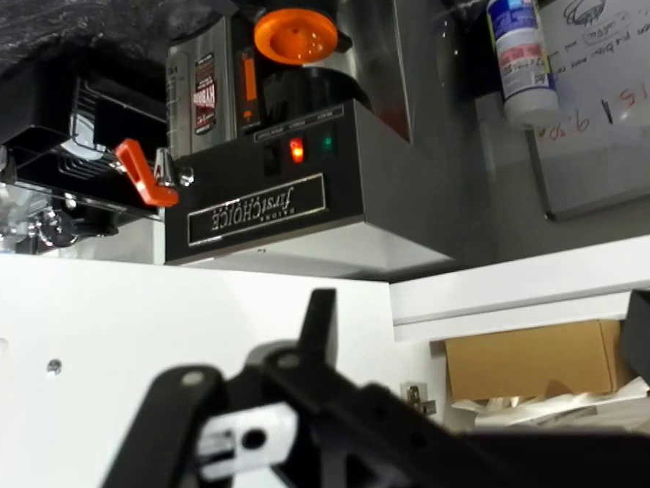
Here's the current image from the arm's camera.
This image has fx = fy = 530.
Operator: Where along the depth axis is the spot at x=38, y=274, counting from the camera? Answer in a sentence.
Robot: The range from the camera to the spot at x=38, y=274 is 37.1 cm.
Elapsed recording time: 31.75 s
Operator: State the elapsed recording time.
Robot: 31.75 s
Operator: Need the farther of the spot at x=367, y=459 and the spot at x=113, y=151 from the camera. Answer in a sentence.
Robot: As for the spot at x=367, y=459 and the spot at x=113, y=151, the farther away is the spot at x=113, y=151.
Operator: Measure the straight-line distance from the cardboard box at pixel x=528, y=360 to the spot at x=113, y=151. Answer in a sentence.
Robot: Measured point to point, the cardboard box at pixel x=528, y=360 and the spot at x=113, y=151 are 77.6 cm apart.
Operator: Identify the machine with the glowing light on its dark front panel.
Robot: It is a coffee maker.
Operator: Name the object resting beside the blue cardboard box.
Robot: The cardboard box is brown, not blue.
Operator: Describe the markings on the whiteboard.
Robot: Handwriting in black and red
Operator: How much distance separates the camera from the cardboard box at pixel x=528, y=360? Answer in a sentence.
Robot: The z-distance from the camera to the cardboard box at pixel x=528, y=360 is 58.3 cm.
